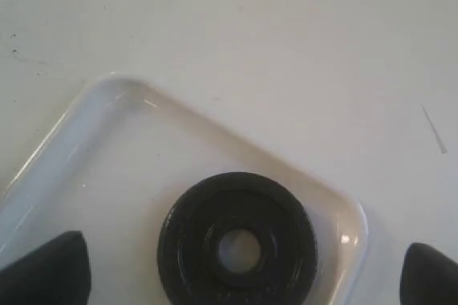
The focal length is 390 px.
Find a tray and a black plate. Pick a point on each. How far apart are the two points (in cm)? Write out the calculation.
Tray: at (121, 160), depth ~ 24.9 cm
Black plate: at (237, 253), depth ~ 23.3 cm
Offset in the image plane ~ 9.2 cm
Depth offset = 24.9 - 23.3 = 1.6 cm
Straight-line distance = sqrt(offset in the image plane**2 + depth offset**2) = sqrt(9.2**2 + 1.6**2) = 9.3 cm
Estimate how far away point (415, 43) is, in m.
0.307
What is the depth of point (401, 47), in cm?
30.4
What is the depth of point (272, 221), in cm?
23.3
